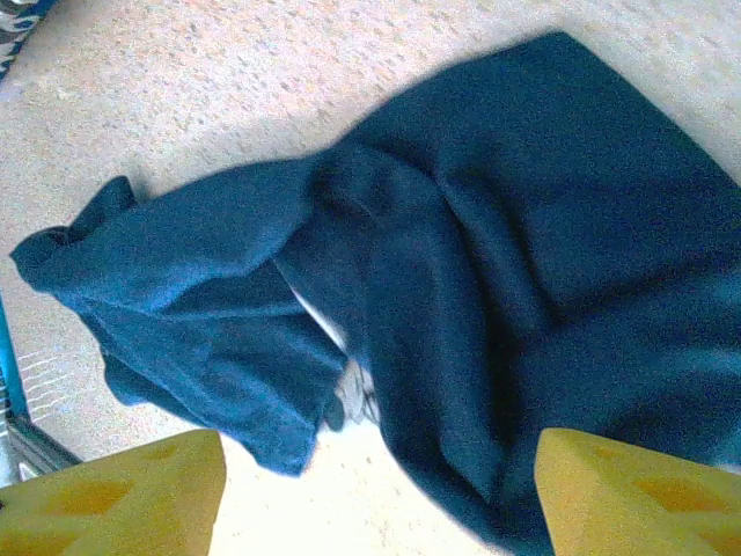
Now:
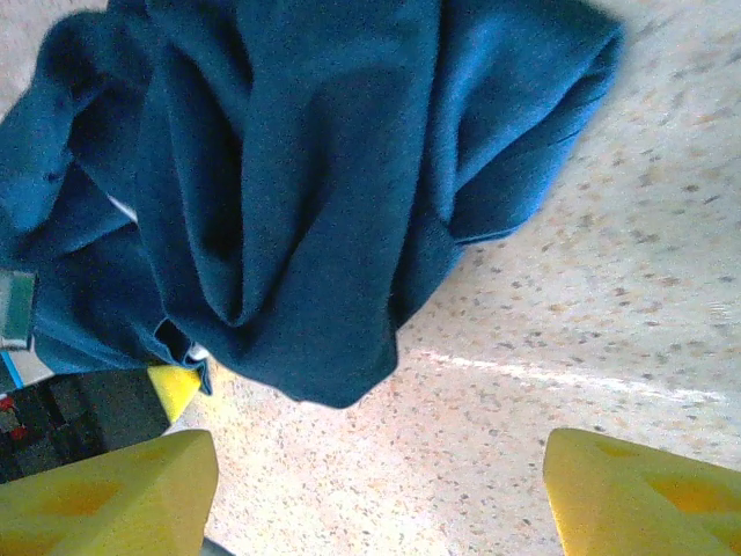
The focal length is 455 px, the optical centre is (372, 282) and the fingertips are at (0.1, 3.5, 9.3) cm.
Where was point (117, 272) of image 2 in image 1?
[250, 343]
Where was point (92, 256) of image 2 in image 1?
[236, 325]
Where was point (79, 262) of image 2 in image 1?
[224, 326]
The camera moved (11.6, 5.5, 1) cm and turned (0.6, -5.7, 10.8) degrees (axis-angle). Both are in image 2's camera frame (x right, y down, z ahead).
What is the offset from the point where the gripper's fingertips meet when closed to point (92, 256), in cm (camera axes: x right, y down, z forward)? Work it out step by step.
Match in image 1: (236, 325)
Lens distortion: small
With the camera's turn undone = (236, 325) rotated by (-0.6, 5.7, -10.8) degrees = (294, 349)
Shift in x = 294 − 92 = 202 px
Pixels from centre = 294 − 372 = -78 px
Depth = (focal length × move right − pixels from centre × move ahead) / shift = (455 × 11.6 − (-78) × 1) / 202 = (5278 − (-78)) / 202 = 5356 / 202 = 26.5 cm
Right of the camera ≈ -16.5 cm
Down from the camera ≈ -1.5 cm
Offset = (right, down, depth) − fingertips = (-16.5, -1.5, 26.5) − (0.1, 3.5, 9.3) = (-16.6, -5.0, 17.2) cm
Between the fingers? no
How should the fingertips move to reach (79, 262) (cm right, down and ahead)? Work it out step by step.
Match in image 1: (224, 326)
Lens distortion: small
With the camera's turn undone = (224, 326) rotated by (-0.6, 5.7, -10.8) degrees = (283, 352)
Shift in x = 283 − 79 = 204 px
Pixels from centre = 283 − 372 = -89 px
Depth = (focal length × move right − pixels from centre × move ahead) / shift = (455 × 11.6 − (-89) × 1) / 204 = (5278 − (-89)) / 204 = 5367 / 204 = 26.3 cm
Right of the camera ≈ -17.2 cm
Down from the camera ≈ -1.2 cm
Offset = (right, down, depth) − fingertips = (-17.2, -1.2, 26.3) − (0.1, 3.5, 9.3) = (-17.3, -4.7, 17.0) cm
Between the fingers? no
